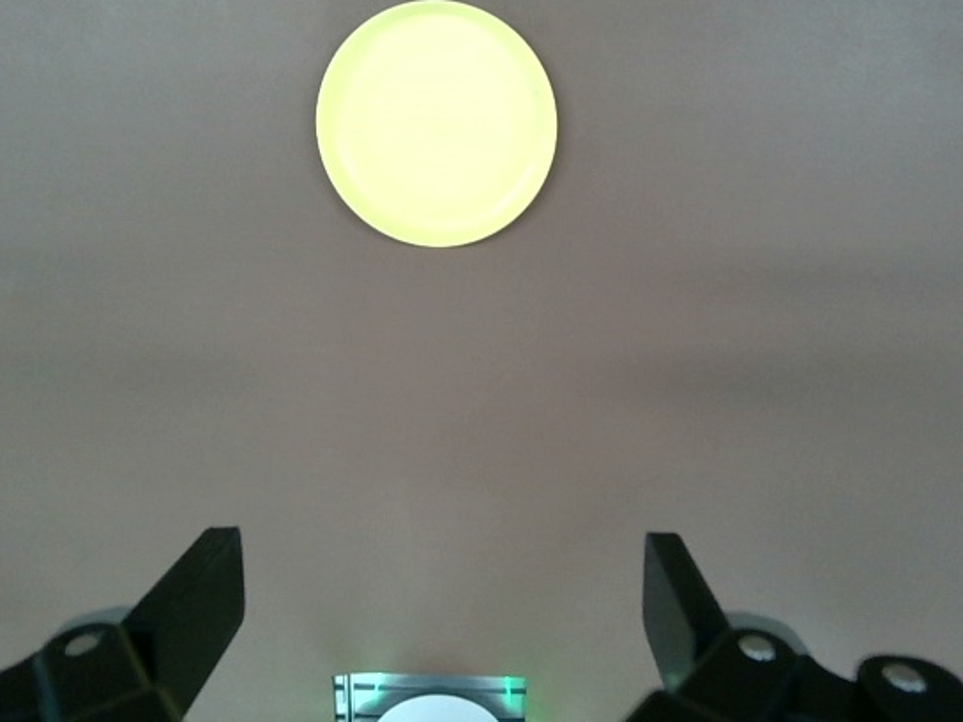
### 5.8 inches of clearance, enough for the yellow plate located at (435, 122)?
no

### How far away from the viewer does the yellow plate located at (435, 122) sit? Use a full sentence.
Looking through the camera, the yellow plate located at (435, 122) is about 21.3 inches away.

